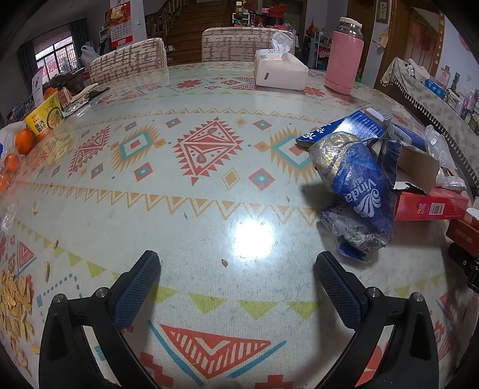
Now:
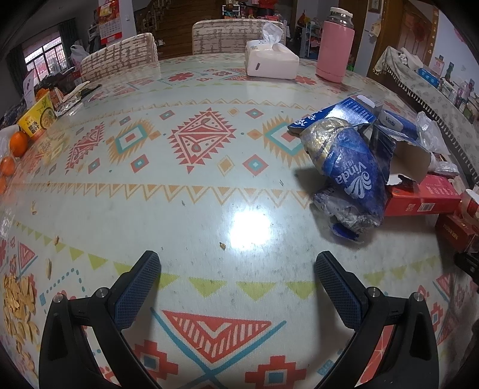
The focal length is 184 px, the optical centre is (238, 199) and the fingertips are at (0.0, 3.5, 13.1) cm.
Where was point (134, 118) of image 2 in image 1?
[140, 124]
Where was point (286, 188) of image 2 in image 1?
[292, 204]
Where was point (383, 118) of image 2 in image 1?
[391, 132]
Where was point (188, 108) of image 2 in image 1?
[195, 116]
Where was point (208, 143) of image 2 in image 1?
[213, 154]
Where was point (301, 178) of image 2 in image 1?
[308, 194]
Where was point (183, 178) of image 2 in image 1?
[187, 189]
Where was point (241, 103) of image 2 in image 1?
[249, 114]
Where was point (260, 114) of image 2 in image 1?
[267, 126]
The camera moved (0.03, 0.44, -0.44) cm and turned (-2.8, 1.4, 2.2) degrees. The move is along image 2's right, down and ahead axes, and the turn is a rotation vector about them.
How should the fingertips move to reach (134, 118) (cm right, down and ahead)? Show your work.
Match in image 1: (140, 124)
Lens distortion: too large to triangulate
Depth ≈ 21.6 cm
Right of the camera ≈ -15.0 cm
Down from the camera ≈ -11.6 cm
From the fingertips = (right, down, depth) - fingertips = (-15.0, -11.6, 21.6) - (0.0, 3.5, 13.1) = (-15.0, -15.1, 8.5) cm
Between the fingers? no
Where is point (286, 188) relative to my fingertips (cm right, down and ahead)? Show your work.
Match in image 1: (292, 204)
Lens distortion: small
Without the rotation = (292, 204) rotated by (2.8, -1.4, -2.2) degrees = (287, 193)
Disparity in y = 193 - 188 = 5 px, too small to triangulate
Depth ≈ 14.7 cm
Right of the camera = (x - centre x) × depth / focal length = (286 - 238) × 14.7 / 184 = 3.8 cm
Down from the camera = (y - centre y) × depth / focal length = (188 - 199) × 14.7 / 184 = -0.9 cm
From the fingertips = (right, down, depth) - fingertips = (3.8, -0.9, 14.7) - (0.0, 3.5, 13.1) = (3.8, -4.4, 1.6) cm
Between the fingers? no
